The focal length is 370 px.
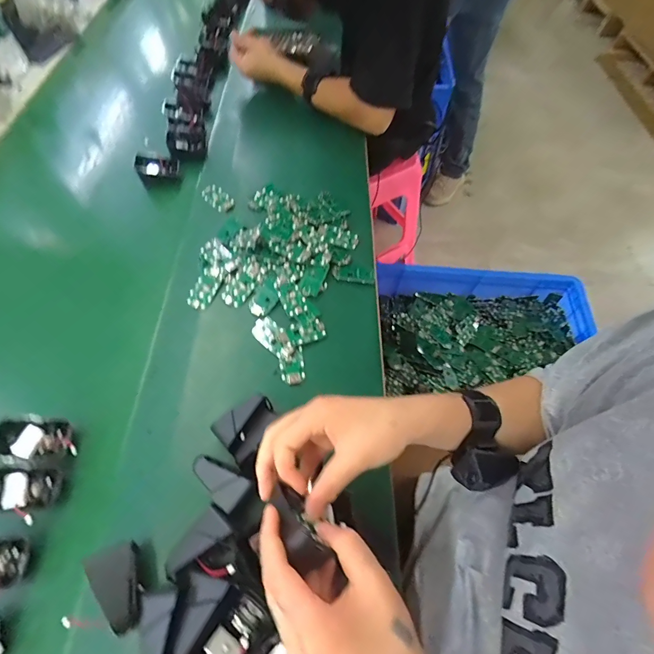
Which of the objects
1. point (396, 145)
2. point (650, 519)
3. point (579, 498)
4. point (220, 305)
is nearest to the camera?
point (650, 519)

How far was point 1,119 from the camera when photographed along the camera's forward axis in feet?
2.420

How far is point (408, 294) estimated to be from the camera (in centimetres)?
93.9

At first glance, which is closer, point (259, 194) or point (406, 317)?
point (259, 194)

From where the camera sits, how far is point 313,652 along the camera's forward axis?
0.216 meters

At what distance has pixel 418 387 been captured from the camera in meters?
0.813

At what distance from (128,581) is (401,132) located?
1.099 metres

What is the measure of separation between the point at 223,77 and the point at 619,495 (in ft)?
3.300

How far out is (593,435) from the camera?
25.2 centimetres

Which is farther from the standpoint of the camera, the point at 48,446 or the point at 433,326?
the point at 433,326

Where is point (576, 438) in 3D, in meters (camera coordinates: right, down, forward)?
(0.181, 0.081, 0.267)

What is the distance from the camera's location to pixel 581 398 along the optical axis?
297 mm

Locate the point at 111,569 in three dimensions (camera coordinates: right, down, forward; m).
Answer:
(-0.188, 0.211, 0.321)

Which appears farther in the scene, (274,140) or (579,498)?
(274,140)

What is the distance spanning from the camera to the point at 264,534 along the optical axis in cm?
25.3

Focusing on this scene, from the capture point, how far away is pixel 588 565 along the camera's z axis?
0.729ft

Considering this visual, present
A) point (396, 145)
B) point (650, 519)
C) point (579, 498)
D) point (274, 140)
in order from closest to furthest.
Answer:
point (650, 519) < point (579, 498) < point (274, 140) < point (396, 145)

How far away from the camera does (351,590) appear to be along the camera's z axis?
0.242 metres

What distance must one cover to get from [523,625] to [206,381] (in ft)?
1.252

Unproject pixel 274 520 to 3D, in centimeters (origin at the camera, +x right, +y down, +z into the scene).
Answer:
(-3.8, 13.8, 26.2)

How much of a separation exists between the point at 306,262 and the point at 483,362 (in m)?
0.510

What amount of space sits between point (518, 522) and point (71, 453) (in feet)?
1.449

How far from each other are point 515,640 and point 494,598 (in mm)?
112
